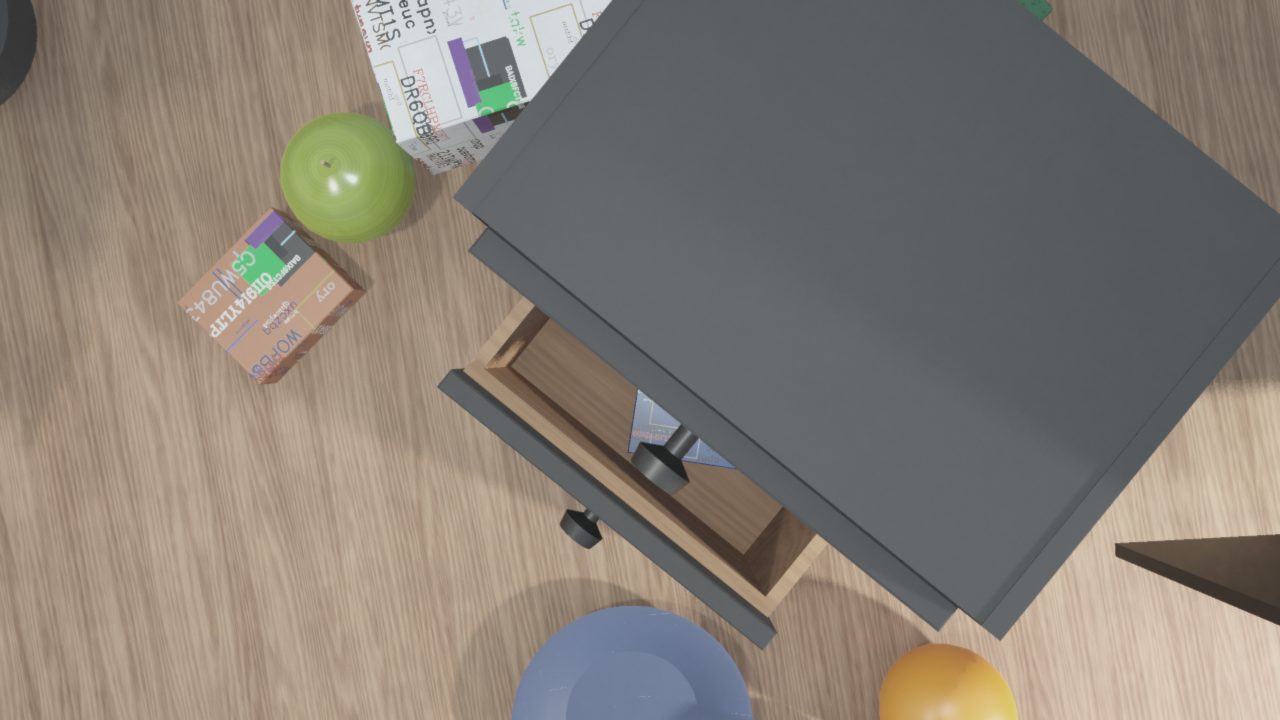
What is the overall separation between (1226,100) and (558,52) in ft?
1.49

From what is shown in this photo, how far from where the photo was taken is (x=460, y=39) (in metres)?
0.50

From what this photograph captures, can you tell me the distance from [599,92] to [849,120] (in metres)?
0.09

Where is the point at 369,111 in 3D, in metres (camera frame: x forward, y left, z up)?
(0.591, 0.183, 0.168)

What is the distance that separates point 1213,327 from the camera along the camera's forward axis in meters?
0.30

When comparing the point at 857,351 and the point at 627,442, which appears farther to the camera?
the point at 627,442

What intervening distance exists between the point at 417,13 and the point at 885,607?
0.48 meters

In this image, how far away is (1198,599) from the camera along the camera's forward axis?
59.3cm

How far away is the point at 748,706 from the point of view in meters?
0.57

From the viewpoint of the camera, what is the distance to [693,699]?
58.9 centimetres

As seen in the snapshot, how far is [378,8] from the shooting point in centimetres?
50.1

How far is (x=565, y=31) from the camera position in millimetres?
501

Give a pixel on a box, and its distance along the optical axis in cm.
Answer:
(271, 297), 56.4 cm

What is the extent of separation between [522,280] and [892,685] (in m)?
0.39

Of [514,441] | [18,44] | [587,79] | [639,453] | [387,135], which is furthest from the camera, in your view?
[18,44]

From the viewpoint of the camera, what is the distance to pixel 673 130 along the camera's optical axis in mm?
303

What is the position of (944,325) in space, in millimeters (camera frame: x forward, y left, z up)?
(303, -106, 12)

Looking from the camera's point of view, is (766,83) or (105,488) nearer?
(766,83)
